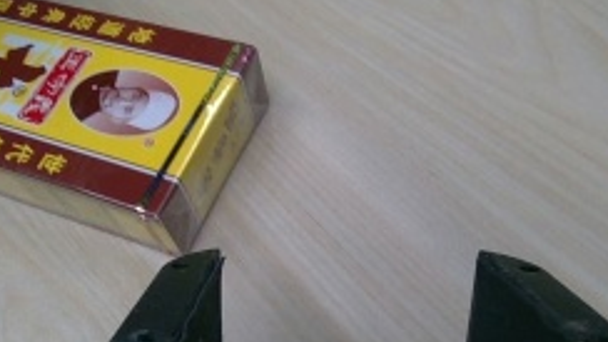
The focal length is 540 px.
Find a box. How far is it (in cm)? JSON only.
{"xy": [61, 101], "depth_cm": 15.2}
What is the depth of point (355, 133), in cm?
16.4
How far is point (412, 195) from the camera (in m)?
0.153
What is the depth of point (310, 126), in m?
0.168
